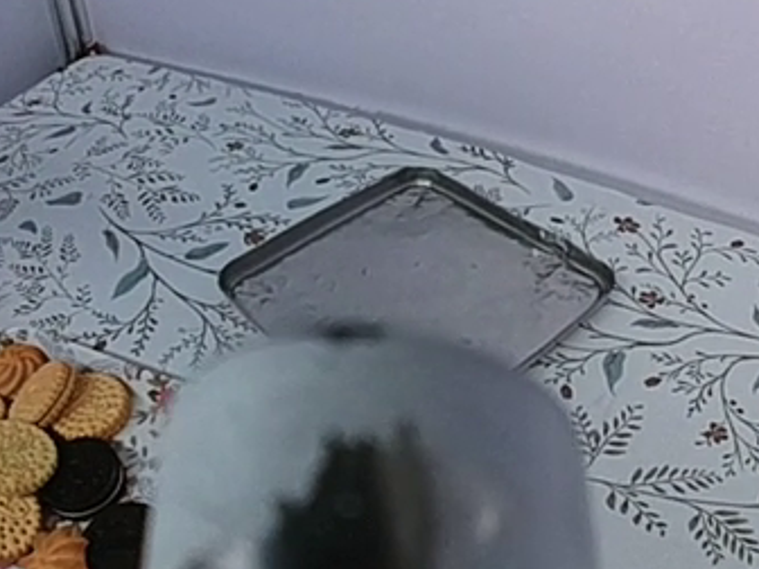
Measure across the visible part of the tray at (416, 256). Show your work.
Physical size ≈ 22.4 cm
Edges: (265, 242), (612, 283)
Size in the image = √((612 − 265)² + (283 − 242)²) = 349 px
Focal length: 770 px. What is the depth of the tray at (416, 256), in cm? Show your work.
Depth = focal length × physical size / size in the image = 770 × 22.4 / 349 = 49.4 cm
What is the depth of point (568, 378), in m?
0.416
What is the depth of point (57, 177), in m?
0.588
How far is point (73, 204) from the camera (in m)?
0.555
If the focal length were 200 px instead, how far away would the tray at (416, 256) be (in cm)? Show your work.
Depth = focal length × physical size / size in the image = 200 × 22.4 / 349 = 12.8 cm
